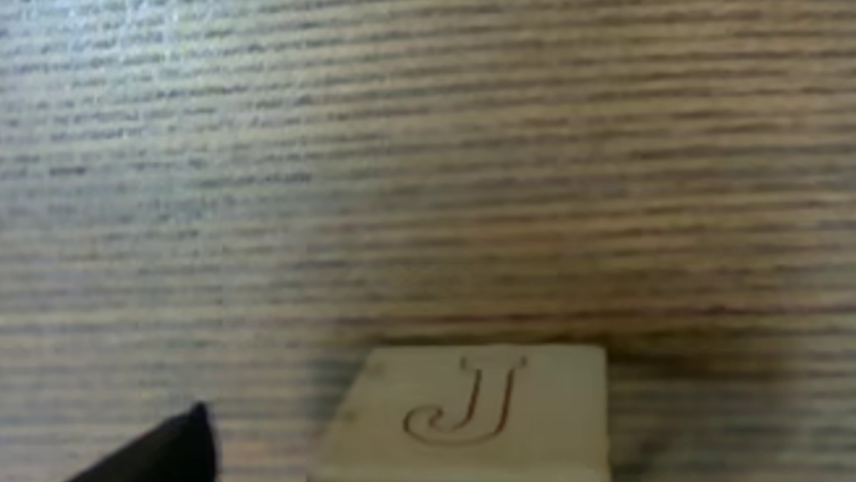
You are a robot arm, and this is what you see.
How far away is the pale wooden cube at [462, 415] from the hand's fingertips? 0.011 metres.
